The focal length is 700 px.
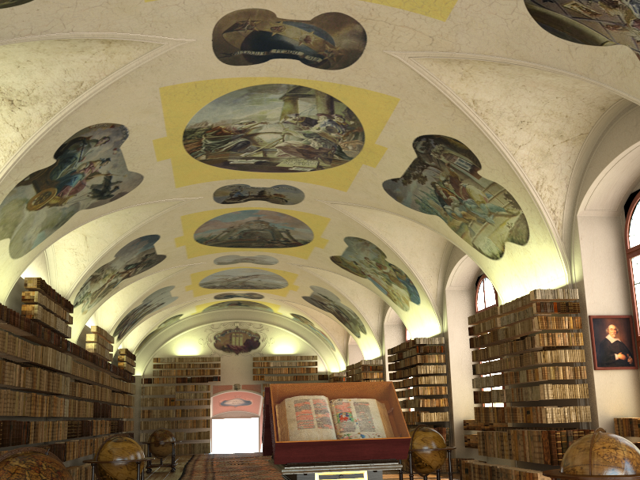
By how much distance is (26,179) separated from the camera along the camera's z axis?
12.5 metres

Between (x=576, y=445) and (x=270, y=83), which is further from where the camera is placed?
(x=270, y=83)

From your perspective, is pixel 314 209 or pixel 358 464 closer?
pixel 358 464

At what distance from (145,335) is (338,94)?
24589 millimetres

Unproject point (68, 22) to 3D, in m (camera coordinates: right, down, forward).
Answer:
(-3.31, -2.86, 9.42)

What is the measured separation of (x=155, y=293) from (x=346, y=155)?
14.7 m

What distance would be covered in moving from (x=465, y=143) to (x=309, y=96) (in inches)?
120

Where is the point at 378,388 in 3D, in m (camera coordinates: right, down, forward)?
(0.58, 1.49, 6.94)

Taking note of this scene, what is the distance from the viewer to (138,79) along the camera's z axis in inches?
455

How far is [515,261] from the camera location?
15.2 metres

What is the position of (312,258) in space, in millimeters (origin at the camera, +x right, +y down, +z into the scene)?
(-250, 649, 24849)

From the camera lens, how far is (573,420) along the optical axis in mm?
12275

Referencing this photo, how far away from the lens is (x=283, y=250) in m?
24.6

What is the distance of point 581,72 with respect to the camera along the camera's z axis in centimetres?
998

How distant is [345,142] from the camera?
15013 millimetres

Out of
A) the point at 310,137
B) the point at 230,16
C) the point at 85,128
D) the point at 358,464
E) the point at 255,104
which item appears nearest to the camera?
the point at 358,464

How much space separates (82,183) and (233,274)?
14.9m

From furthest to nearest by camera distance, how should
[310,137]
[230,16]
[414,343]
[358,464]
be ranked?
[414,343]
[310,137]
[230,16]
[358,464]

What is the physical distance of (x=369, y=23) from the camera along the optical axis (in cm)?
1068

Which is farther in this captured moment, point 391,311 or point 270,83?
point 391,311

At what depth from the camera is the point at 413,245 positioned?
20226 millimetres

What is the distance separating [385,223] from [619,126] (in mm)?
8405

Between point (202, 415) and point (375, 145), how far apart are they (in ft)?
79.4
